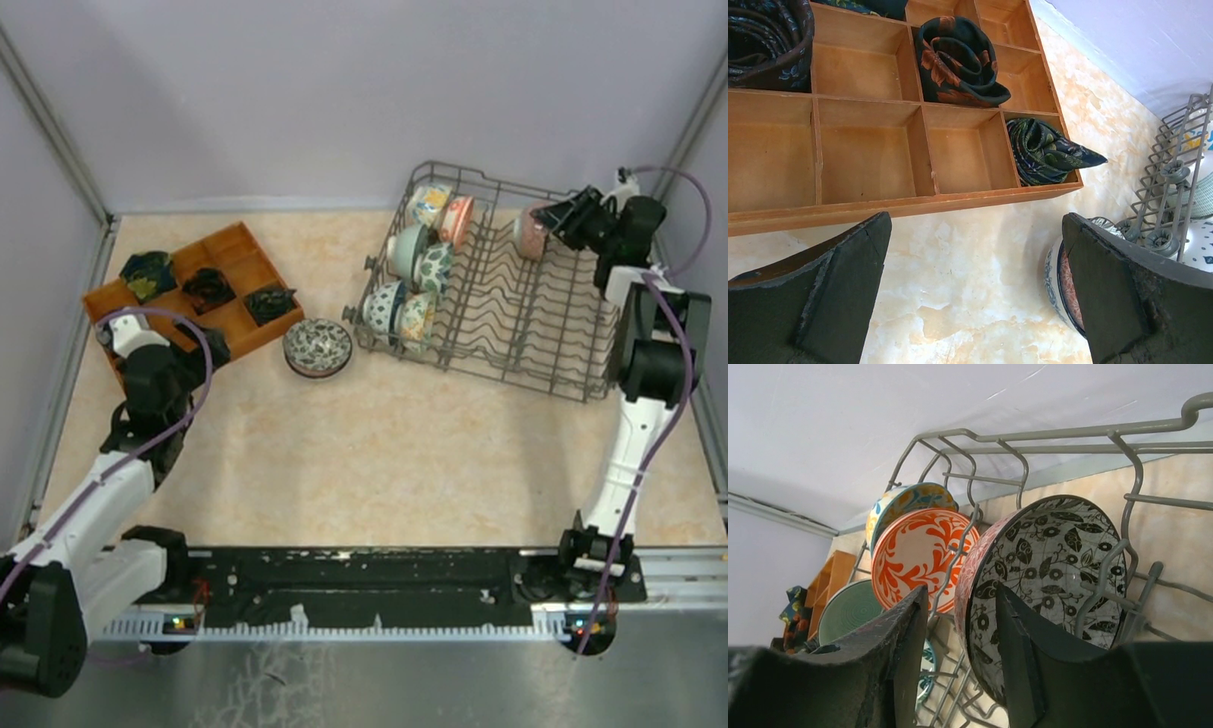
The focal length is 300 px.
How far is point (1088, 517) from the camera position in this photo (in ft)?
0.560

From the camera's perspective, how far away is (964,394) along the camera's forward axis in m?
0.258

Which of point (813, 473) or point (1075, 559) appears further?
point (813, 473)

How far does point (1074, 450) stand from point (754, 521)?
924mm

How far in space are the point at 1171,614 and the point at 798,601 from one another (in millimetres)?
744

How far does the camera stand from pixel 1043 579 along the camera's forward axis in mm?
210

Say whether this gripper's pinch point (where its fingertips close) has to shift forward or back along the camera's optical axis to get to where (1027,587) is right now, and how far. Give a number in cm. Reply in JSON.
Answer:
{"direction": "forward", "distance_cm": 5.9}

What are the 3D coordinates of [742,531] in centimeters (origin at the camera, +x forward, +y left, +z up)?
(81.3, 63.1, 4.8)

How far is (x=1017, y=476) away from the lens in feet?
1.081

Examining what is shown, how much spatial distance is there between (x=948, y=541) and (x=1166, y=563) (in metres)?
0.205

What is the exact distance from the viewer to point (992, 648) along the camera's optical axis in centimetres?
17.2

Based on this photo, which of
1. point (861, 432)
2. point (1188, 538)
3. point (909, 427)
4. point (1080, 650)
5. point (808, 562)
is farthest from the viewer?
point (808, 562)

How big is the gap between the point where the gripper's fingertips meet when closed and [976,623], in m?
0.029

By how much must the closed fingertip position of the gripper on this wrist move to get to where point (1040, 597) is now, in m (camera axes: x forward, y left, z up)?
(0.061, -0.053, -0.014)

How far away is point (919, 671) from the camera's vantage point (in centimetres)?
11.1

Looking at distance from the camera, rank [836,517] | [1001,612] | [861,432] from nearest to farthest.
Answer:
1. [1001,612]
2. [861,432]
3. [836,517]

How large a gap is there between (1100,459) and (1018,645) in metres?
0.223

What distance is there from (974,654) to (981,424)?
227mm

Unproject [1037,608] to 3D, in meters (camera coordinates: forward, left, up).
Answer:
(0.209, -0.047, -0.042)

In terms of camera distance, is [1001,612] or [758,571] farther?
[758,571]

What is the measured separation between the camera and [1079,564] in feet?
0.661

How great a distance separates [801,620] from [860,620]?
0.363 meters

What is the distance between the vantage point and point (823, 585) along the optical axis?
67.3 cm

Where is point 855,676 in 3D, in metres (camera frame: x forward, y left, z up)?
(0.047, 0.018, -0.020)

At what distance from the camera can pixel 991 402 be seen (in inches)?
10.21

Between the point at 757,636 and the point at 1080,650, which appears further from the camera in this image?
the point at 757,636

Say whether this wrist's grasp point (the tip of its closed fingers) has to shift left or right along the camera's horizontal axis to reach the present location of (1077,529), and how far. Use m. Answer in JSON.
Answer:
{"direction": "right", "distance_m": 0.070}
